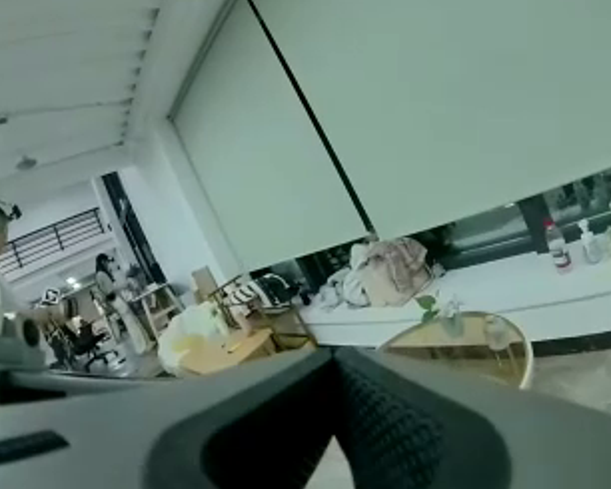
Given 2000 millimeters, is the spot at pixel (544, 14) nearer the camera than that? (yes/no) yes
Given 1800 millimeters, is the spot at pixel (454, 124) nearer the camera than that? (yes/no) yes
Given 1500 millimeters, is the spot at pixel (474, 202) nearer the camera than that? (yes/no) yes
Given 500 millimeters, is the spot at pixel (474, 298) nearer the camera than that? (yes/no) no
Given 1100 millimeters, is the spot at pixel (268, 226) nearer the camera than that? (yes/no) no
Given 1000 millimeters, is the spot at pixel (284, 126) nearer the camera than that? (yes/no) no
